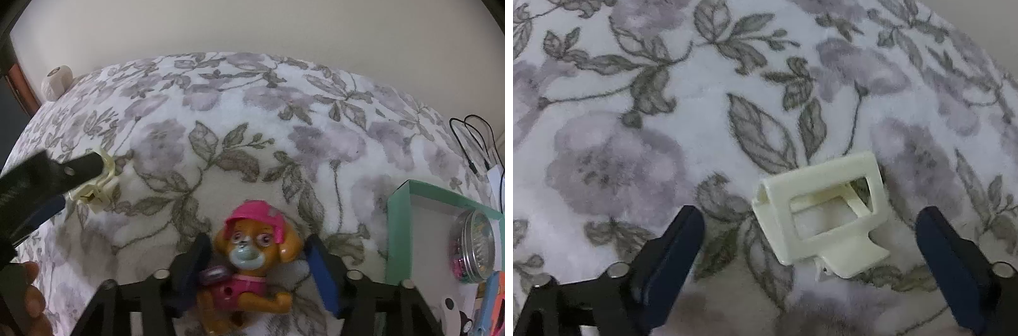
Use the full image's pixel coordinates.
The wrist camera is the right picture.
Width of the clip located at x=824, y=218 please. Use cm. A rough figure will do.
Something like 6 centimetres.
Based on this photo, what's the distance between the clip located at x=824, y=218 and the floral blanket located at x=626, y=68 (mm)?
It comes to 134 millimetres.
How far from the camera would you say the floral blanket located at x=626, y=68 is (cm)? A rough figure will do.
The depth is 14 centimetres.
